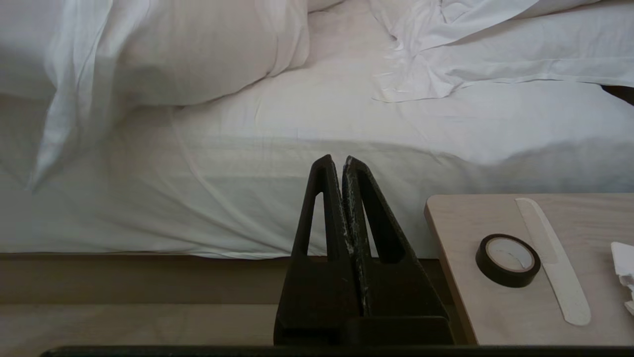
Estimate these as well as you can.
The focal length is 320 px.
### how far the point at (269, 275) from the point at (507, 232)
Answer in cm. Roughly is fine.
52 cm.

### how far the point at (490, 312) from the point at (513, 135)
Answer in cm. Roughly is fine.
25 cm.

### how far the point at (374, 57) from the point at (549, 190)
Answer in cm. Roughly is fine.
37 cm.

